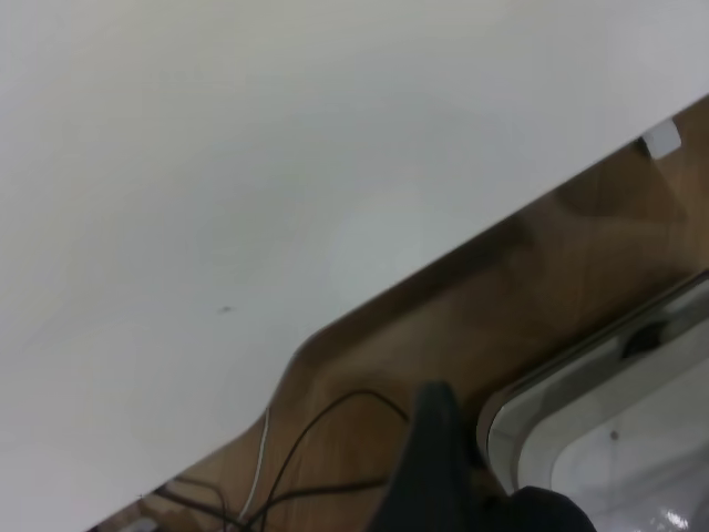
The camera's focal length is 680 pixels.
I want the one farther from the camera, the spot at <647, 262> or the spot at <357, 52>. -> the spot at <647, 262>
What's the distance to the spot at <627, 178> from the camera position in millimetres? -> 1137 millimetres
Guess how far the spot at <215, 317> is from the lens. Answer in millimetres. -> 345 millimetres
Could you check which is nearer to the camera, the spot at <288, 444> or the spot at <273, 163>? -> the spot at <273, 163>
